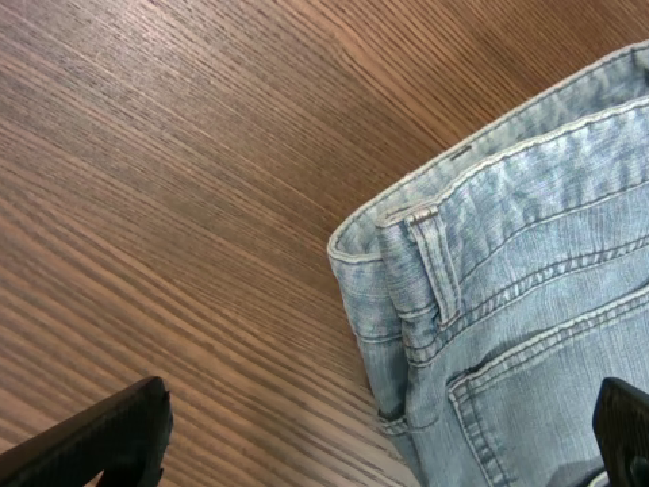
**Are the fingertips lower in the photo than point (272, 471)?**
no

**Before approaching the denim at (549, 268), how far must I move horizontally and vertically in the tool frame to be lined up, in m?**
0.083 meters right, 0.036 meters down

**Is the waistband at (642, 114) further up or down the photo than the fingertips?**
up

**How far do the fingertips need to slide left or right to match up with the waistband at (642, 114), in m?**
0.122 meters right

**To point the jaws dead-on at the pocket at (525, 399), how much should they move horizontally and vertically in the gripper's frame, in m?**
0.074 meters right, 0.102 meters down

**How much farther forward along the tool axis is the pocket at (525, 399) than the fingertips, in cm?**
10.0 centimeters

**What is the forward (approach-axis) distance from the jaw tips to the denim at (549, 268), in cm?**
12.3 centimeters

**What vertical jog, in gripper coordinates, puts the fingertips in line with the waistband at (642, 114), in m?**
0.037 meters up

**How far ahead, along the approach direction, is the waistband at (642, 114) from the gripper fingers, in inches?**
5.6 inches

